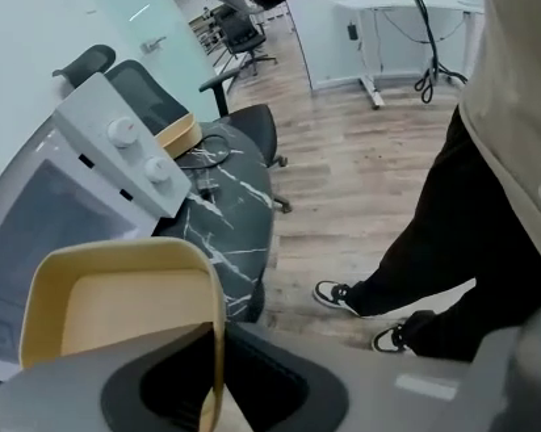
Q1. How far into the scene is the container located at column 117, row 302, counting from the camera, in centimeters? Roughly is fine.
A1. 12

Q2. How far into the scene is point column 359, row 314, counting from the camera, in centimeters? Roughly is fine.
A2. 73

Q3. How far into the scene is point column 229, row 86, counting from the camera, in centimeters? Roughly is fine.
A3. 227

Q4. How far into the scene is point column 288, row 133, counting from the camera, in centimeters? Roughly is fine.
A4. 149

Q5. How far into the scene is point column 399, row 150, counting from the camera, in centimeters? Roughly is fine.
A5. 117

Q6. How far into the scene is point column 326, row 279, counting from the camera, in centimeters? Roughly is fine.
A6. 87

